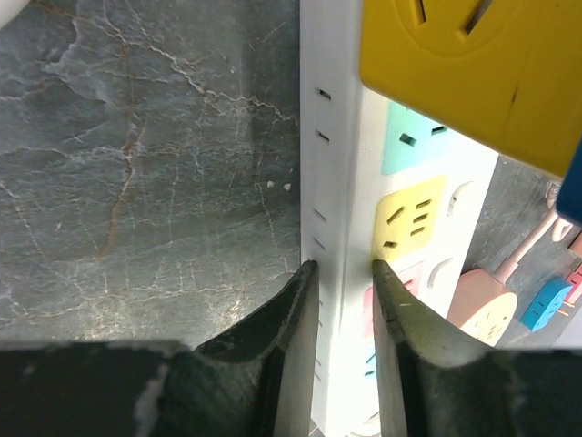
Prompt: Fingertips to the white power strip: how far?
1) 2.2 centimeters
2) 4.5 centimeters
3) 6.4 centimeters
4) 3.1 centimeters
Response: 3

